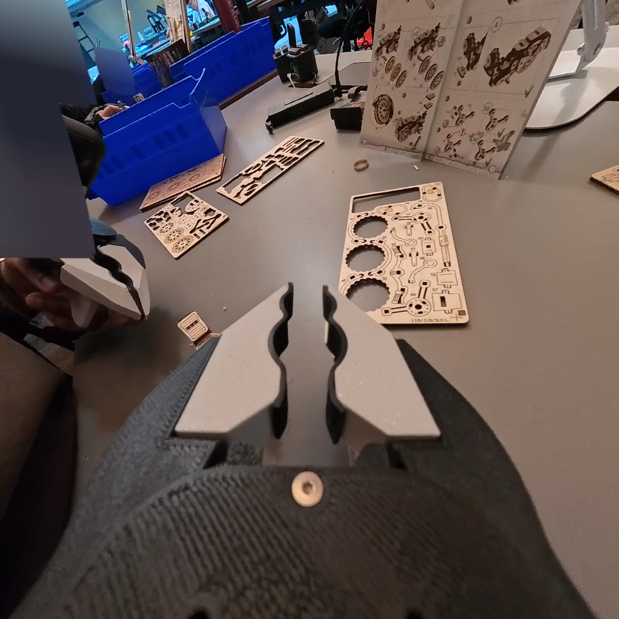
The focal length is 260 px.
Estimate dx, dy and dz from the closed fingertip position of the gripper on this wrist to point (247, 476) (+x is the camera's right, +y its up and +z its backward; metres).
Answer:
(-0.012, -0.048, 0.101)

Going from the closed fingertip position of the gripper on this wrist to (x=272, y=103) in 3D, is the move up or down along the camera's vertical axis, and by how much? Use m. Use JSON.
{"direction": "up", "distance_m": 0.472}

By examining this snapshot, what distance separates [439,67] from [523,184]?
0.13 metres

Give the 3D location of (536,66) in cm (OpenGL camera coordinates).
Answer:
(16.8, 18.0, -19.2)

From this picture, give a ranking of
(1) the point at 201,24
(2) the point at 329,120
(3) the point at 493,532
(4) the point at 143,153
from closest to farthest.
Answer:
1. (3) the point at 493,532
2. (2) the point at 329,120
3. (4) the point at 143,153
4. (1) the point at 201,24

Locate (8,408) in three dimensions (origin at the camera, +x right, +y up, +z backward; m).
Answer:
(-0.224, -0.074, -0.193)

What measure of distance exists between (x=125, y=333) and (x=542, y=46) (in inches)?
17.21

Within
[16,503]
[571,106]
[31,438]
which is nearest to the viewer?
[16,503]

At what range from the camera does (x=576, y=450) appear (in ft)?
0.40

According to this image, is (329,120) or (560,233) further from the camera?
(329,120)

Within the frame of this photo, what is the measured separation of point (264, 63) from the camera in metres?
0.77

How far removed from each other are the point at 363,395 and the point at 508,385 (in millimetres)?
121

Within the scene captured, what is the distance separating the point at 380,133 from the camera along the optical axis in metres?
0.31

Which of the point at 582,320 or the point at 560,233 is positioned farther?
the point at 560,233

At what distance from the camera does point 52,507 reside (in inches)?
7.16

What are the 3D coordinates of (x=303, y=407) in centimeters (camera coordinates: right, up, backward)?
(-0.4, -6.5, -17.4)

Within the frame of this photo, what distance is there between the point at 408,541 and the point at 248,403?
44 millimetres

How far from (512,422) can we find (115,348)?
340mm

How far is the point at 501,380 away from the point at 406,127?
277 mm

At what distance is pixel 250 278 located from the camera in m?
0.27

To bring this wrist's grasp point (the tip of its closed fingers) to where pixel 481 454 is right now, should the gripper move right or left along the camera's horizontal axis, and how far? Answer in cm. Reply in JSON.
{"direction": "right", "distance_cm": 3.9}

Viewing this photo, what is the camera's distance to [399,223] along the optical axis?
0.24 meters

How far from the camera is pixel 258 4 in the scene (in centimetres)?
274.8

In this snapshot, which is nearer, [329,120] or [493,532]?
[493,532]

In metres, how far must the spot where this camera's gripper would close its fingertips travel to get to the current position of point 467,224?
0.16

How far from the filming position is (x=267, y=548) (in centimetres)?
4.3

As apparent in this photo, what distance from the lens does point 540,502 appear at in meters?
0.12
